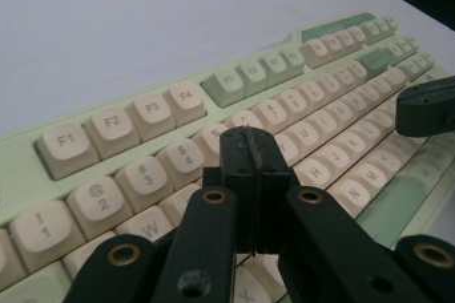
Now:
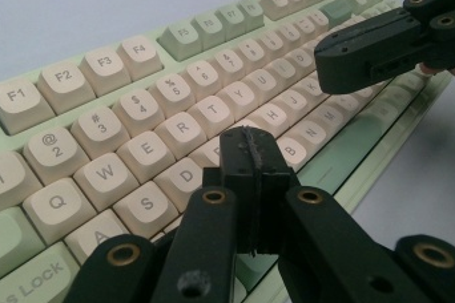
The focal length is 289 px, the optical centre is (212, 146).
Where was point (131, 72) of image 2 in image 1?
[176, 119]
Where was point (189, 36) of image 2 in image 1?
[234, 83]
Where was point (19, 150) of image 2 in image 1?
[63, 198]
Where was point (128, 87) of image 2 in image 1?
[171, 133]
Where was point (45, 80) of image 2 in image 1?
[95, 125]
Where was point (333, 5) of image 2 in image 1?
[370, 56]
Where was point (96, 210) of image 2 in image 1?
hidden
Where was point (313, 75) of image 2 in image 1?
[353, 129]
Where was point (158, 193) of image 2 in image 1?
hidden
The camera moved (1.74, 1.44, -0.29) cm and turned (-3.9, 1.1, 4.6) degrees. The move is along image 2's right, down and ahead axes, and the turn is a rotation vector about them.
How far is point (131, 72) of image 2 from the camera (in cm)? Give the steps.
Match in image 1: (176, 119)
Lens distortion: small
With the camera's turn undone = (176, 119) rotated by (3.9, -1.1, -4.6) degrees = (167, 102)
Disparity in x = 167 - 131 = 36 px
Pixels from centre = 167 - 212 = -45 px
Depth = (focal length * move right - pixels from centre * move ahead) / disparity = (289 * 1.74 - (-45) * (-0.29)) / 36 = (502.86 - 13.05) / 36 = 489.81 / 36 = 13.6 cm
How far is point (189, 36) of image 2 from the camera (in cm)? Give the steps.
Match in image 1: (234, 83)
Lens distortion: small
With the camera's turn undone = (234, 83) rotated by (3.9, -1.1, -4.6) degrees = (223, 61)
Disparity in x = 223 - 189 = 34 px
Pixels from centre = 223 - 212 = 11 px
Depth = (focal length * move right - pixels from centre * move ahead) / disparity = (289 * 1.74 - 11 * (-0.29)) / 34 = (502.86 - (-3.19)) / 34 = 506.05 / 34 = 14.9 cm
